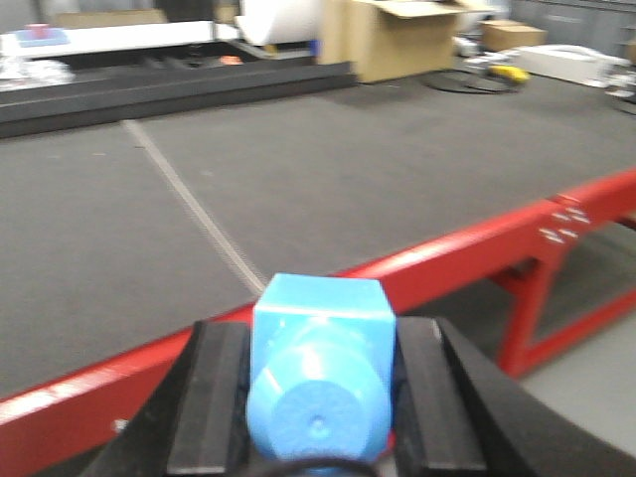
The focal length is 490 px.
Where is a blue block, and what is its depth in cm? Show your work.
Pixel: (320, 318)
Endpoints: (250, 364), (394, 372)
Span in the image = sqrt((394 - 250)^2 + (372 - 364)^2) = 144 px
Real span: about 3.0 cm
Depth = focal length * real span / span in the image = 490 * 3.0 / 144 = 10.2 cm
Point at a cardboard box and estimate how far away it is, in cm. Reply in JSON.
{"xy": [397, 36], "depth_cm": 161.7}
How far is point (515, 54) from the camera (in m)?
1.773
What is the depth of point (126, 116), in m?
1.345
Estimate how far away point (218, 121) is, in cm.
133.9
